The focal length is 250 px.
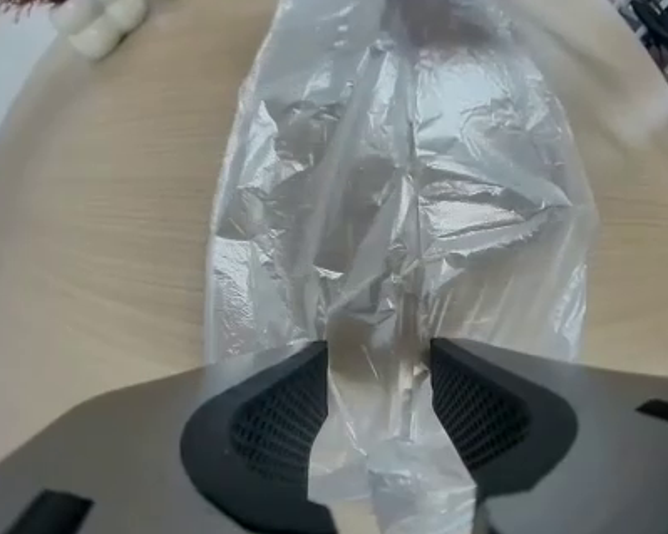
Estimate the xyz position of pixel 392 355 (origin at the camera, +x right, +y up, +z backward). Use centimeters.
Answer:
(2.5, -4.1, -11.2)

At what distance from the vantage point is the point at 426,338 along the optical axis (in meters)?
0.106

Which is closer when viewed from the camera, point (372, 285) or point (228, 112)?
point (372, 285)

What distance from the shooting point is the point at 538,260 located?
0.102 m

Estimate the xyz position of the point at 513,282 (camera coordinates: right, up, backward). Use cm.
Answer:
(8.3, -1.0, -10.2)

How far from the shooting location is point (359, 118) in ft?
0.366

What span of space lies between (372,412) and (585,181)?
6.91 inches

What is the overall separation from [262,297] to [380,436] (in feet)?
0.266

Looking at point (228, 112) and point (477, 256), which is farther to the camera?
point (228, 112)

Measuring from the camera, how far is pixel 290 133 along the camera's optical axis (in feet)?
0.382

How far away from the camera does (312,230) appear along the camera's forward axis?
0.113m

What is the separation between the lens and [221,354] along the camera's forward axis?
0.128m

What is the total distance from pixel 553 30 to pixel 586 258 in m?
0.228

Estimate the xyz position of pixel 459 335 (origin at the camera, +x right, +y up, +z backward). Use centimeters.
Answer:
(5.8, -3.4, -11.1)

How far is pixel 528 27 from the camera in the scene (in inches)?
4.65

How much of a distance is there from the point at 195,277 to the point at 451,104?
0.530 ft

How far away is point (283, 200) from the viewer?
0.116 m

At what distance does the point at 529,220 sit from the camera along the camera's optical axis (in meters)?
0.107

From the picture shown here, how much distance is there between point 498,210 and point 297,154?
102 millimetres

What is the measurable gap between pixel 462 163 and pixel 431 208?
3.0 centimetres
